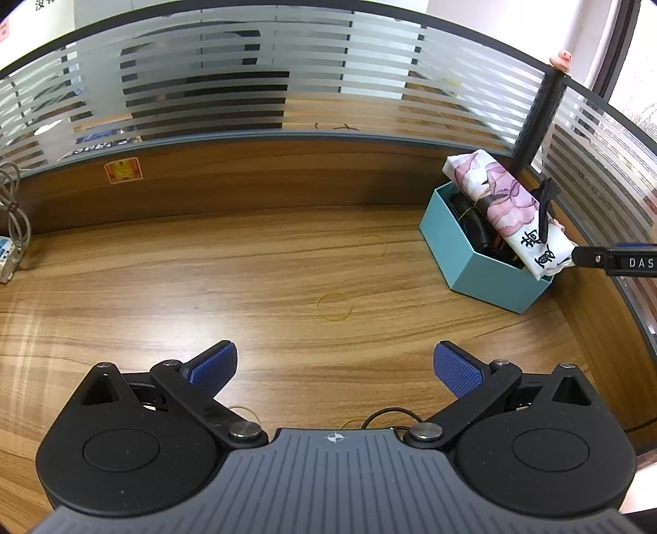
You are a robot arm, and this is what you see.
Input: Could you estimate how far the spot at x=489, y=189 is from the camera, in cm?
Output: Looks like 39.9 cm.
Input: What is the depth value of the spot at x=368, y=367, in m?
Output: Roughly 0.367 m.
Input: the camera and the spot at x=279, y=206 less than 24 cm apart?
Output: Nope.
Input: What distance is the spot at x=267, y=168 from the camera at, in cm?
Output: Roughly 46.4 cm.
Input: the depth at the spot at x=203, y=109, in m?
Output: Roughly 0.367 m.
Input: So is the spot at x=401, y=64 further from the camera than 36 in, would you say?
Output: Nope.
